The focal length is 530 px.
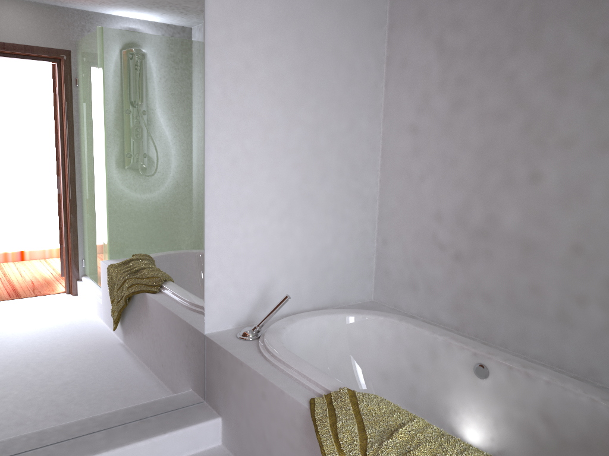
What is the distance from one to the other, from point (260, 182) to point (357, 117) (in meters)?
0.67

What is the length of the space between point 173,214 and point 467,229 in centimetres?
133

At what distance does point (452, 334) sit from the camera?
7.88 ft

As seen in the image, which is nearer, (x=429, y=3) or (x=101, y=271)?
(x=101, y=271)

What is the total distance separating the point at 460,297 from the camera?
2513 mm

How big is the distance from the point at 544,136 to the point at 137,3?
66.1 inches

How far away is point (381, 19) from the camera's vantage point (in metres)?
2.75

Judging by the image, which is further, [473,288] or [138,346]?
[473,288]

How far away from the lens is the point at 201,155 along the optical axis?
225cm

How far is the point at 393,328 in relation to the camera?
2.59 m

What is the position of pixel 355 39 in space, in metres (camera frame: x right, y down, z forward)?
(0.26, -0.96, 2.67)

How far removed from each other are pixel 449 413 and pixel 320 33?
1.86 meters

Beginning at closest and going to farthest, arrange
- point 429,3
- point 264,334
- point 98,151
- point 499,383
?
point 98,151
point 499,383
point 264,334
point 429,3

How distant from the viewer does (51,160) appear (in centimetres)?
191

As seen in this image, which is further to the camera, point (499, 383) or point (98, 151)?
point (499, 383)

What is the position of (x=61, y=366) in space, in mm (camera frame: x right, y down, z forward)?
(-940, 535, 2040)

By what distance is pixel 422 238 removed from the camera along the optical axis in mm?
2679

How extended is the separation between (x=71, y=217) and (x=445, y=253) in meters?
1.68

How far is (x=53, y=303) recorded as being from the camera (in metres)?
1.99

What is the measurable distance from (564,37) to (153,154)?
1671 millimetres

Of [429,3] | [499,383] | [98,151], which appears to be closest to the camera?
[98,151]

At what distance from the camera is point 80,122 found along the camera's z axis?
6.40ft

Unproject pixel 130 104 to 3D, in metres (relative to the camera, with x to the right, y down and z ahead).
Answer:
(-0.68, -0.48, 2.05)
